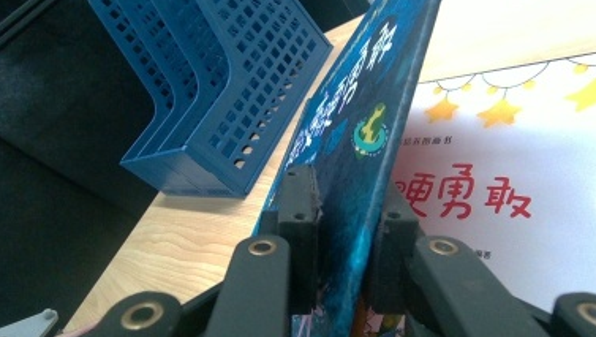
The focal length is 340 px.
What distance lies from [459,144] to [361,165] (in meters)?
0.164

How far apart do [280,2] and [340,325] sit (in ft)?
1.448

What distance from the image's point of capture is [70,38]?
3.713 feet

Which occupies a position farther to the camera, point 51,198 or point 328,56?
point 51,198

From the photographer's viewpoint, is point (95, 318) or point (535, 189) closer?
point (535, 189)

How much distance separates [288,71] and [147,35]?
0.697ft

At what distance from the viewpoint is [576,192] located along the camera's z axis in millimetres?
164

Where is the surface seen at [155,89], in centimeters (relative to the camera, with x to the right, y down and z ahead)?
(-23.5, -13.1, 57.2)

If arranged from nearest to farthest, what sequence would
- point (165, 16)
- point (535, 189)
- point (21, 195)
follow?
point (535, 189), point (165, 16), point (21, 195)

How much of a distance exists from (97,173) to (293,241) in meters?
1.306

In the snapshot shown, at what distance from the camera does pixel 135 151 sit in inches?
21.32

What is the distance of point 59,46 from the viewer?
43.92 inches

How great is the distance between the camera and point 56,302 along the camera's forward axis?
1.080 metres

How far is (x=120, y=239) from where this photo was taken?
1229mm

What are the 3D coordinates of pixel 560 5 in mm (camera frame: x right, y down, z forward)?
(192, -119, 248)

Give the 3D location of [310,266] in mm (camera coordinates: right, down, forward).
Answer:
(3, 23, 81)

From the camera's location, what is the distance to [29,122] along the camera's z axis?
107.2cm

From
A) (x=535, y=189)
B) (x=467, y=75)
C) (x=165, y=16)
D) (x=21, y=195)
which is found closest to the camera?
(x=535, y=189)

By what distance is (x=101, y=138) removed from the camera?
119.8cm

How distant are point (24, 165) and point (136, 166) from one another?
0.834m

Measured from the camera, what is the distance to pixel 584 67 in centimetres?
20.4

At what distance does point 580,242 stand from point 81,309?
61.0 cm
